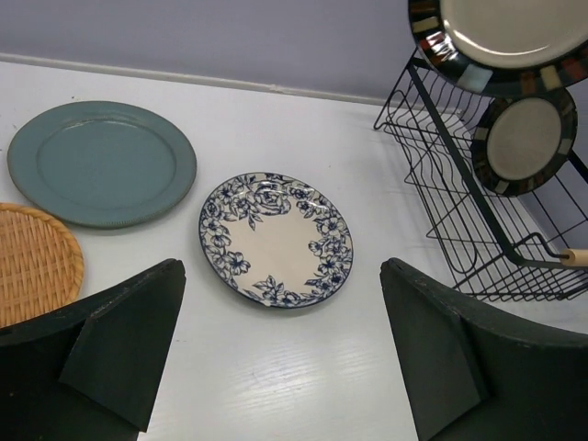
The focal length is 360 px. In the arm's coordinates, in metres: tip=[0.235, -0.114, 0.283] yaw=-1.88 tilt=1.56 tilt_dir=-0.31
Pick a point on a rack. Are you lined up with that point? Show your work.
Rack: pixel (501, 238)
Where the gripper would land if it went straight down: (202, 406)
Error right in the image ≈ 0.309 m
Error up in the image ≈ 0.175 m
Image right, in the arm's axes = (cos(yaw), sin(yaw)) = (cos(-1.88), sin(-1.88)) = (-0.304, -0.953)
Image up, in the arm's axes = (-sin(yaw), cos(yaw)) = (0.953, -0.304)
Move = error right · image right + error up · image up = 0.309 · (-0.304, -0.953) + 0.175 · (0.953, -0.304) = (0.073, -0.348) m
Goal = tip + move = (0.235, -0.114) + (0.073, -0.348) = (0.308, -0.462) m
Distance to move = √(0.073² + (-0.348)²) = 0.356 m
Lined up (within 0.02 m)? 0.356 ≥ 0.02, so no
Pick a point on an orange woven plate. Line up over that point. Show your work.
Orange woven plate: pixel (41, 262)
Where the gripper would land if it went straight down: (202, 406)
Error right in the image ≈ -0.188 m
Error up in the image ≈ 0.122 m
Image right, in the arm's axes = (cos(yaw), sin(yaw)) = (cos(-1.88), sin(-1.88)) = (-0.304, -0.953)
Image up, in the arm's axes = (-sin(yaw), cos(yaw)) = (0.953, -0.304)
Move = error right · image right + error up · image up = -0.188 · (-0.304, -0.953) + 0.122 · (0.953, -0.304) = (0.173, 0.142) m
Goal = tip + move = (0.235, -0.114) + (0.173, 0.142) = (0.408, 0.028) m
Distance to move = √(0.173² + 0.142²) = 0.224 m
Lined up before moving (within 0.02 m)? 0.224 ≥ 0.02, so no
